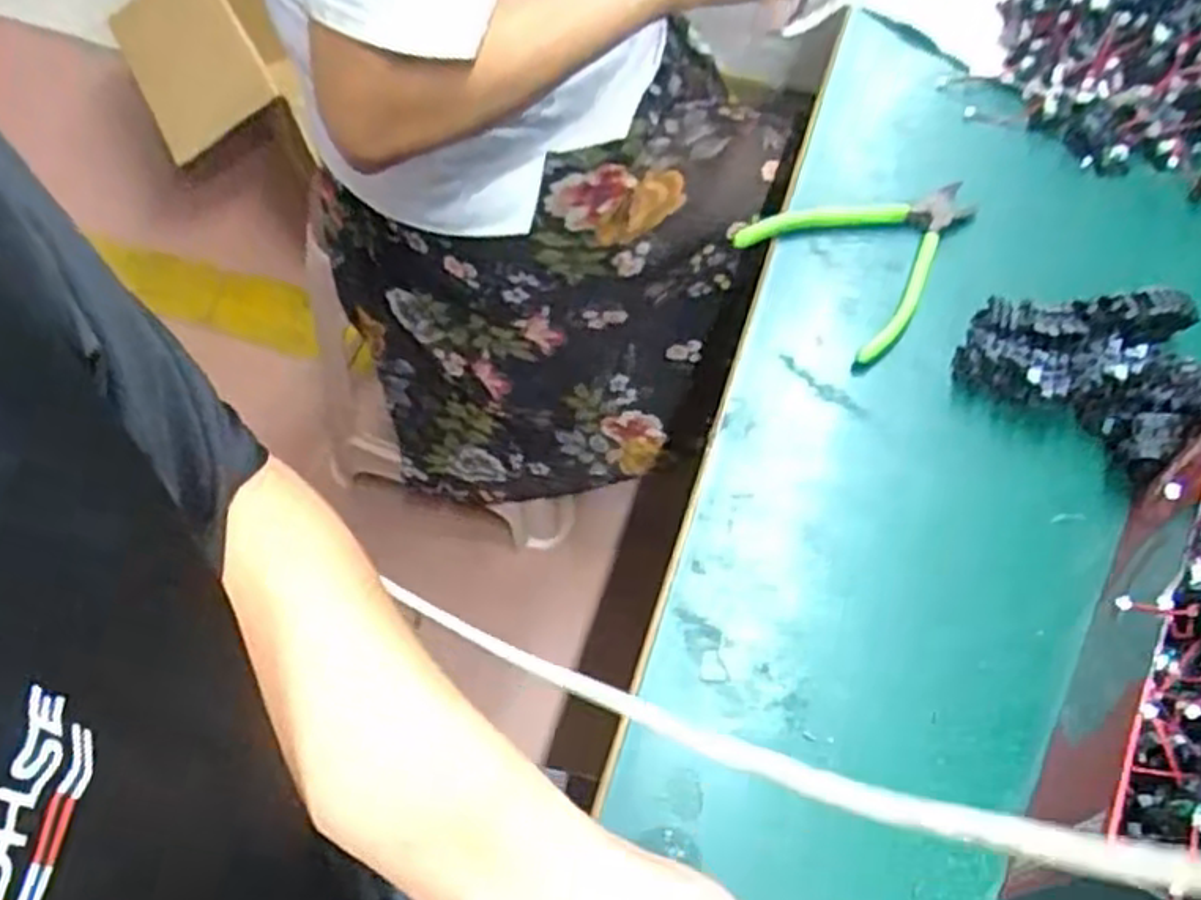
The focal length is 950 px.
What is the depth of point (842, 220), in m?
0.54
